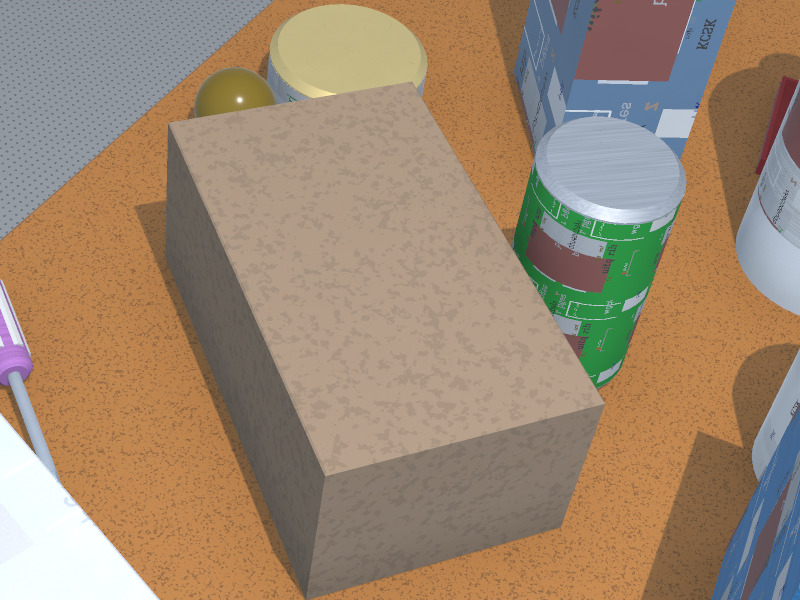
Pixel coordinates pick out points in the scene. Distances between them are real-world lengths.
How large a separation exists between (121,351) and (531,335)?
200 mm

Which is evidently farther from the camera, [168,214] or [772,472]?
[168,214]

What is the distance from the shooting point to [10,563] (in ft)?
1.494

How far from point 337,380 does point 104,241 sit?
0.206m

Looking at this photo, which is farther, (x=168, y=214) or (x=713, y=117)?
(x=713, y=117)

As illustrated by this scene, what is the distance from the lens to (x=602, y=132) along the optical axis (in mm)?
676

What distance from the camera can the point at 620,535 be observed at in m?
0.683

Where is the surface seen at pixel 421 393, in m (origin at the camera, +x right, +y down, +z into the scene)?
(0.008, 0.037, 0.607)

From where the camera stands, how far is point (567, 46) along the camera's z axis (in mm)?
780

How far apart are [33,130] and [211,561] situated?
1.393m

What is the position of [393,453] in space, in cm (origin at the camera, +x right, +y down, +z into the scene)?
(-0.2, 5.8, 58.6)

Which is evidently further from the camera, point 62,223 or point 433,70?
point 433,70

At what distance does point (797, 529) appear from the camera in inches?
18.86

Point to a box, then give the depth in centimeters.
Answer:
(372, 335), 62.4 centimeters

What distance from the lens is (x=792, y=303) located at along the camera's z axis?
78.5cm

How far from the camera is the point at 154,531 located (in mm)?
655

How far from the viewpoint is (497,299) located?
646 millimetres

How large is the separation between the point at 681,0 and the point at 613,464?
0.732ft
